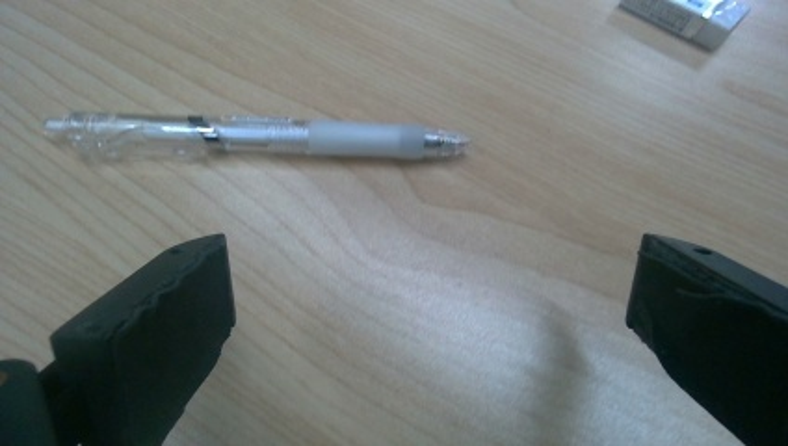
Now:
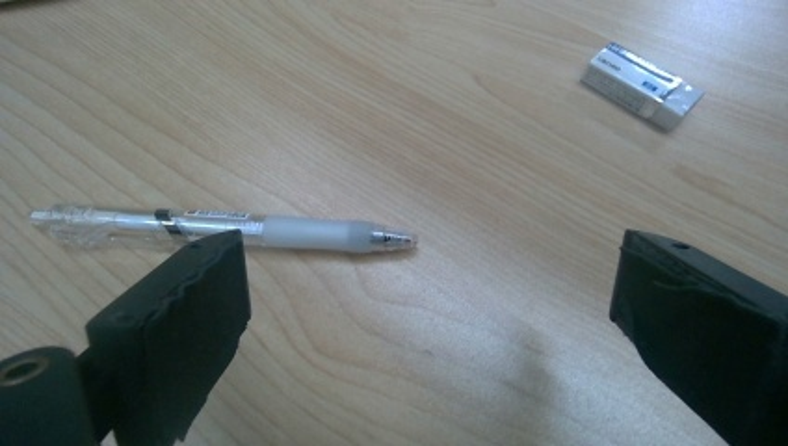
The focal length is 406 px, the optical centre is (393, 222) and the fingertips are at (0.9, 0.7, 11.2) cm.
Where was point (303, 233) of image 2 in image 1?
[352, 139]
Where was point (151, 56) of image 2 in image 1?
out of view
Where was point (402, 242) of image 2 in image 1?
[456, 146]
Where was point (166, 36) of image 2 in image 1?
out of view
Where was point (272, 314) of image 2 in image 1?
[319, 221]
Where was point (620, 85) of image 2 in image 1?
[662, 4]
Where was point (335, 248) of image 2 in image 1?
[385, 154]
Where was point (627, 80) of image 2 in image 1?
out of view
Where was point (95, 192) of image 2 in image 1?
[115, 106]
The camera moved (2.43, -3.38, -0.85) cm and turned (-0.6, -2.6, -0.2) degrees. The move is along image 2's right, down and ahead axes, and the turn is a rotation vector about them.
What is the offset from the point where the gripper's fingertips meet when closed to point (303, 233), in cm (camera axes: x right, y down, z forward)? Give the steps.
Match in image 1: (352, 139)
Lens distortion: small
Without the rotation = (352, 139) rotated by (0.6, 2.6, 0.2) degrees = (371, 135)
Parallax in y = 135 - 233 = -98 px
Pixels from centre = 135 - 222 = -87 px
Depth = (focal length · move down - pixels from centre · move ahead) / parallax = (406 · (-3.38) - (-87) · (-0.85)) / (-98) = (-1372.28 - 73.95) / (-98) = -1446.23 / (-98) = 14.8 cm
Right of the camera = (x - centre x) · depth / focal length = (303 - 393) · 14.8 / 406 = -3.3 cm
Down from the camera = (y - centre y) · depth / focal length = (233 - 222) · 14.8 / 406 = 0.4 cm
From the fingertips = (right, down, depth) - fingertips = (-3.3, 0.4, 14.8) - (0.9, 0.7, 11.2) = (-4.2, -0.3, 3.6) cm
Between the fingers? no
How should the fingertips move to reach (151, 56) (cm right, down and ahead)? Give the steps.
Match in image 1: out of view, so can't triangulate
Estimated depth ≈ 20.2 cm
Right of the camera ≈ -12.2 cm
Down from the camera ≈ -8.4 cm
From the fingertips = (right, down, depth) - fingertips = (-12.2, -8.4, 20.2) - (0.9, 0.7, 11.2) = (-13.1, -9.1, 9.0) cm
Between the fingers? no
